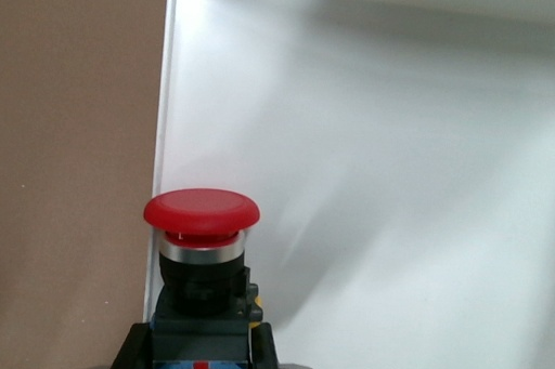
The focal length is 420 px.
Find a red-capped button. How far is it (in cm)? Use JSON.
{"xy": [211, 214], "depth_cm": 14.3}
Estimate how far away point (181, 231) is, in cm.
14.1
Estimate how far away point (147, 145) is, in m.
0.307
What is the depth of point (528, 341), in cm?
23.2
